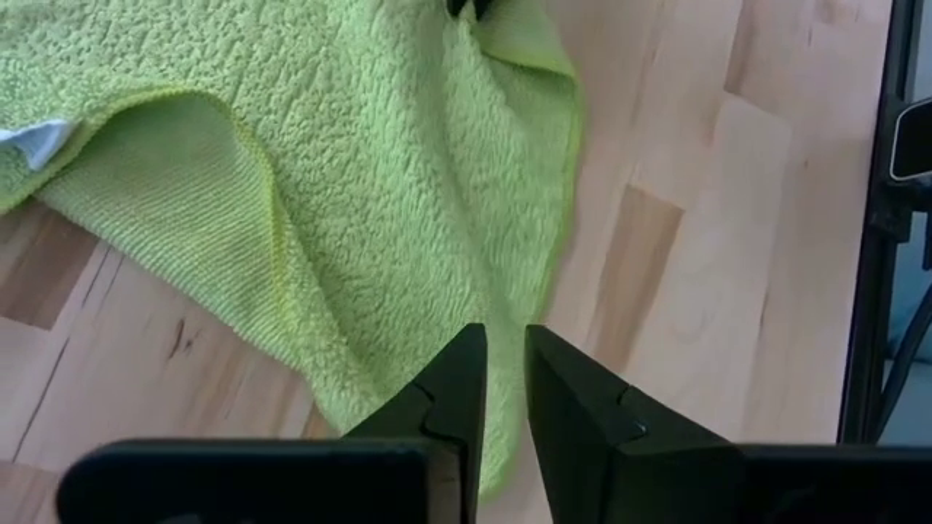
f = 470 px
* **Euclidean distance to the green towel at pixel (315, 157) from fingertips:** 4.3in.
